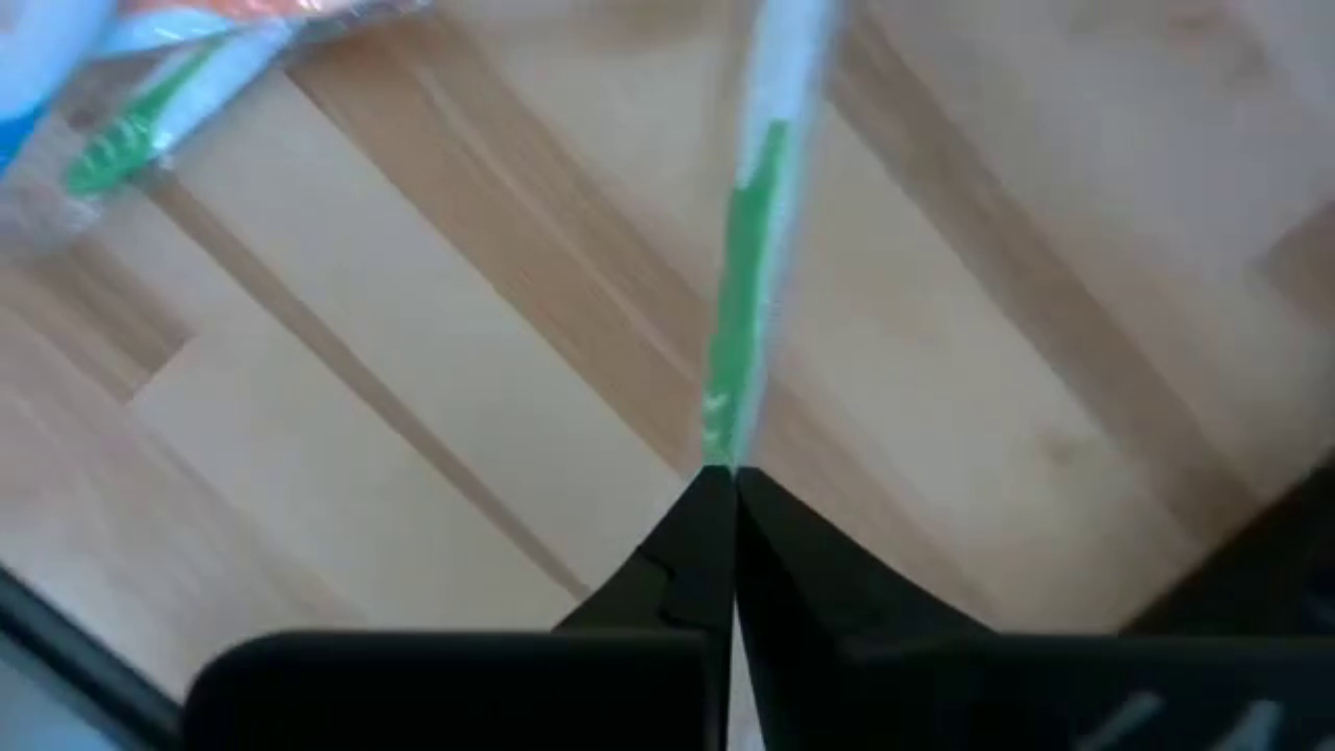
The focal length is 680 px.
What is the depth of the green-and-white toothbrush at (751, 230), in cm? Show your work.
Real size ~ 1.5 cm
Endpoints: (726, 225), (787, 237)
Apparent size = sqrt((787 - 726)**2 + (237 - 225)**2) = 62 px
Depth = focal length * real size / apparent size = 680 * 1.5 / 62 = 16.5 cm
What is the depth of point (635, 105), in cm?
15.6
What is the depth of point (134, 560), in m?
0.171
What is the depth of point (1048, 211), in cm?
16.4
